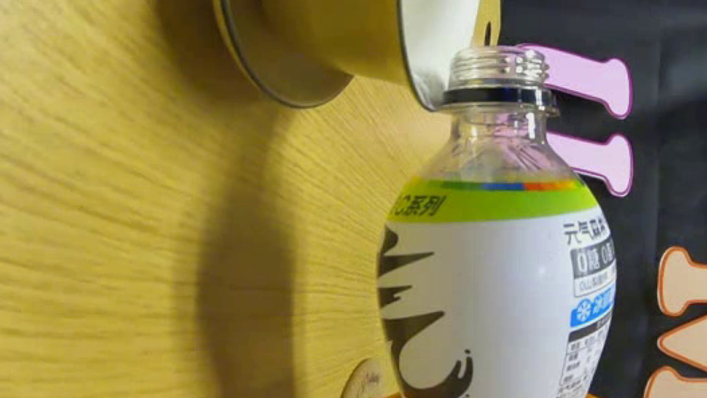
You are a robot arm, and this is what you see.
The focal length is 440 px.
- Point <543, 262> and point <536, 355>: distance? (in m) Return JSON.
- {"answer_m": 0.023}
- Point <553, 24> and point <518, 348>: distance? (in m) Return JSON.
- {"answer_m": 0.817}
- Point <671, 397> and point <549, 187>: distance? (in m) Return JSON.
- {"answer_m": 0.609}
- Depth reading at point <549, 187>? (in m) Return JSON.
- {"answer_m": 0.082}
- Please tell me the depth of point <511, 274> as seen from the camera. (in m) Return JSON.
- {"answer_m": 0.076}
